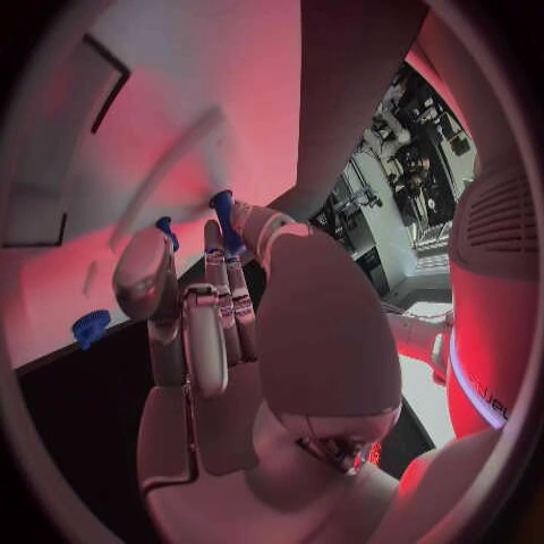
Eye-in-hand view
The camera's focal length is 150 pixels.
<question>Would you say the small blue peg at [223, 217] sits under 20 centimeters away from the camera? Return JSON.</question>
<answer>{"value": true}</answer>
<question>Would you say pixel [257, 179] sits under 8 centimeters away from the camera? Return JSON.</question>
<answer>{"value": false}</answer>
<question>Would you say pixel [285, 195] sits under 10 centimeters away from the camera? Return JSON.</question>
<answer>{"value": false}</answer>
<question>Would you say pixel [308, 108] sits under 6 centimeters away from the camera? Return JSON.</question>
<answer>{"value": false}</answer>
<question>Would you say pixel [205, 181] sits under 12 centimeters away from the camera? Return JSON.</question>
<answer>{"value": true}</answer>
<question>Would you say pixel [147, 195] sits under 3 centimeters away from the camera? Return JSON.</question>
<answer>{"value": false}</answer>
